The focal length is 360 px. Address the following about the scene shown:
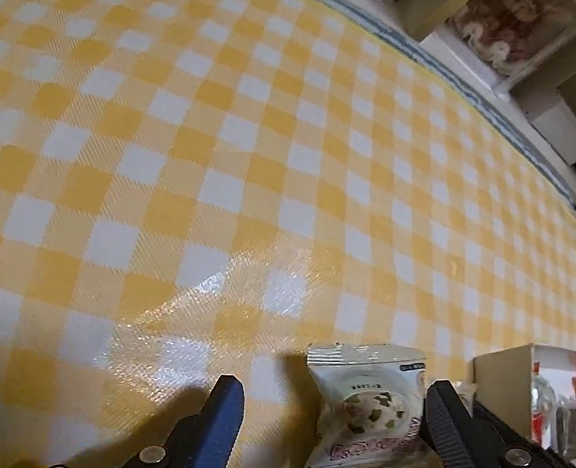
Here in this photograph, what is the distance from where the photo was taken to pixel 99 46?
16.4 centimetres

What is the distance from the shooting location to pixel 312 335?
17.0cm

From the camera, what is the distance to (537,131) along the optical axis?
1.577 feet

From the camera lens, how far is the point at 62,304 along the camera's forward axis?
12.1 centimetres

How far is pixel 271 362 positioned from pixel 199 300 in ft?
0.135

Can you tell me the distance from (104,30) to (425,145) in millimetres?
239

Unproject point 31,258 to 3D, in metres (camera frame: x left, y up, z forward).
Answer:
(0.101, -0.005, 0.120)

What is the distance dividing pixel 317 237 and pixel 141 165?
0.095 m

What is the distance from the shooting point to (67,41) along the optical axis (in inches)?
6.08

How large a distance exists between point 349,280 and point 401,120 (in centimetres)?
14.5

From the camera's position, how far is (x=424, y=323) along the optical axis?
0.211 m

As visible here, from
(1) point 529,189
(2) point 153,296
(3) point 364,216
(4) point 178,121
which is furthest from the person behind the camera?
(1) point 529,189

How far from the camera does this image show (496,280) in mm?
269

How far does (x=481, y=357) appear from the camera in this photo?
222 mm

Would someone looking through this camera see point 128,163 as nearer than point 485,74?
Yes

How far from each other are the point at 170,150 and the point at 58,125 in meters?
0.057

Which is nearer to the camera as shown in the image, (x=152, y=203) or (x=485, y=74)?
(x=152, y=203)

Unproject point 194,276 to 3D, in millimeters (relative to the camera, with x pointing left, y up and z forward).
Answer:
(39, -17, 152)

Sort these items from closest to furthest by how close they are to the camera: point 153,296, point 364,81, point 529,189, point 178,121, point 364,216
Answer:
point 153,296 → point 178,121 → point 364,216 → point 364,81 → point 529,189

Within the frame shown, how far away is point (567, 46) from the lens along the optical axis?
0.404 meters

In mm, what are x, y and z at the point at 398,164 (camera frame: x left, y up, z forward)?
(-75, 50, 248)

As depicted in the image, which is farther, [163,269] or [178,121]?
[178,121]

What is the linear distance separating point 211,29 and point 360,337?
20.4 centimetres
